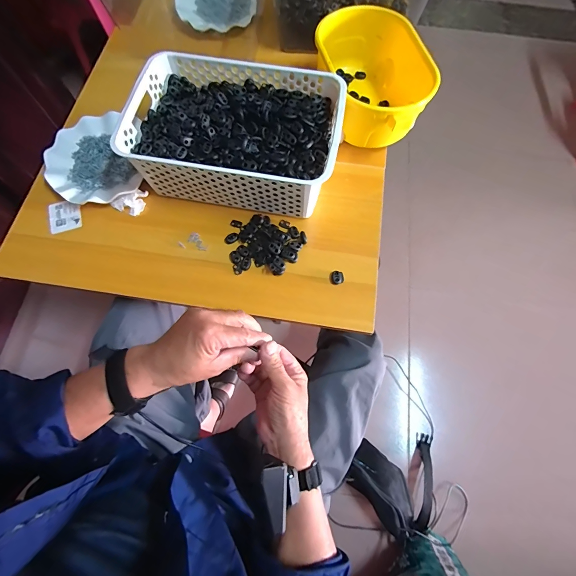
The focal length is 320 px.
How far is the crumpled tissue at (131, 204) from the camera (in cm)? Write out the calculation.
Edge pixels: (109, 203), (146, 203)
Real span ≈ 6.0 cm
Apparent span = 146 - 109 = 37 px
Depth = focal length × real span / apparent span = 320 × 6.0 / 37 = 51.9 cm
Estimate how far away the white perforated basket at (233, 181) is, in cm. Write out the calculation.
Edge pixels: (122, 113), (338, 150)
Real span ≈ 35.3 cm
Apparent span = √((338 - 122)² + (150 - 113)²) = 219 px
Depth = focal length × real span / apparent span = 320 × 35.3 / 219 = 51.6 cm
